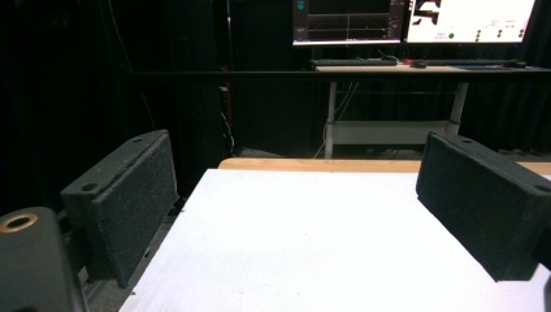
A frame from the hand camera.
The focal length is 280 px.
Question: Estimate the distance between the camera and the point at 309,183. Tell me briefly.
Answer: 42.7 cm.

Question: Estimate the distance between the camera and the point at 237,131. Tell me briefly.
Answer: 229.2 cm.

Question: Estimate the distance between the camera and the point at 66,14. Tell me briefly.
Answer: 104.1 cm.

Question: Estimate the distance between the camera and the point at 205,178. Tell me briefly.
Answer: 44.5 cm.

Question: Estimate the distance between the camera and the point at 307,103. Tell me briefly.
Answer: 214.0 cm.

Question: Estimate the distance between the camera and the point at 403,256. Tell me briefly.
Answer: 27.8 cm.

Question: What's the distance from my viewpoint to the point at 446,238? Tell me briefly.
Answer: Approximately 30.4 cm.

